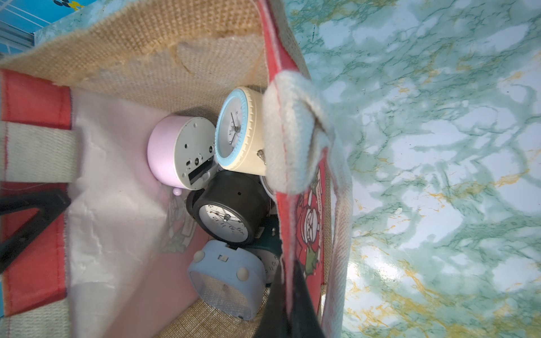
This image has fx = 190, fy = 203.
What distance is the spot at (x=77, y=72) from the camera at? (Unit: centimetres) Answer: 10.8cm, roughly.
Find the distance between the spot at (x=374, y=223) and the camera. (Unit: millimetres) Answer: The spot at (x=374, y=223) sits about 276mm away.
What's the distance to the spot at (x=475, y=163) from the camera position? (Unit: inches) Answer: The camera is 9.5in from the spot at (x=475, y=163).
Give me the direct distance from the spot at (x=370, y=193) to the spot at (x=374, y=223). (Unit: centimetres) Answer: ~4.1cm
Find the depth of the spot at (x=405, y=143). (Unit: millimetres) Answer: Roughly 265mm.
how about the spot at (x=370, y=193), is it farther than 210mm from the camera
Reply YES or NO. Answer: YES
